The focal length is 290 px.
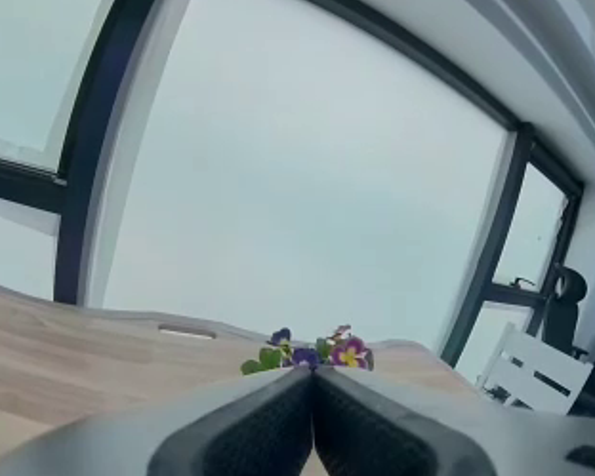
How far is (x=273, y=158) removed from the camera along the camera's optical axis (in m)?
0.913

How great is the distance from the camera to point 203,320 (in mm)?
625

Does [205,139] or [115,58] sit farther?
[205,139]

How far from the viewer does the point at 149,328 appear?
523 millimetres

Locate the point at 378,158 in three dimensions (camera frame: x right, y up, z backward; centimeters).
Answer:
(30.2, 29.6, -102.6)

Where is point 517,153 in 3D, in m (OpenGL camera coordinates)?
(1.092, 0.417, -1.183)

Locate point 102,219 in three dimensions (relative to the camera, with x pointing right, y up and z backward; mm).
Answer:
(-608, 53, -798)

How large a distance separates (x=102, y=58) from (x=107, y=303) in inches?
29.70

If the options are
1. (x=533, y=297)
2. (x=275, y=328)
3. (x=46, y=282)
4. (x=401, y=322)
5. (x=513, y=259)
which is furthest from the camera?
(x=533, y=297)

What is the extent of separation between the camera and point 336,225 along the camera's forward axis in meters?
1.036

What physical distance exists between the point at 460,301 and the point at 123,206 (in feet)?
4.969

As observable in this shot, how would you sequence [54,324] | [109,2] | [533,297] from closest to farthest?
1. [54,324]
2. [109,2]
3. [533,297]

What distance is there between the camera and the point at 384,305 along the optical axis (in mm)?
1201

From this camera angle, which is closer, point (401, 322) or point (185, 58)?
point (185, 58)

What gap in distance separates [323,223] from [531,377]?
949 mm

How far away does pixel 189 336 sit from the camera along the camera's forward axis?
0.547 metres

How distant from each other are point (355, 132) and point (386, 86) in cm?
22.6

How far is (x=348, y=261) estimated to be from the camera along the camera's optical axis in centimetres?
108.8

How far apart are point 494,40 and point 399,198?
67.1 cm

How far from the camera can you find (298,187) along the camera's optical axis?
0.961 meters

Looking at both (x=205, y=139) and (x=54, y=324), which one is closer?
(x=54, y=324)

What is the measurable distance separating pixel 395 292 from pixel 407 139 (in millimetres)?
641

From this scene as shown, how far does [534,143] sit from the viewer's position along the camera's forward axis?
3.953ft
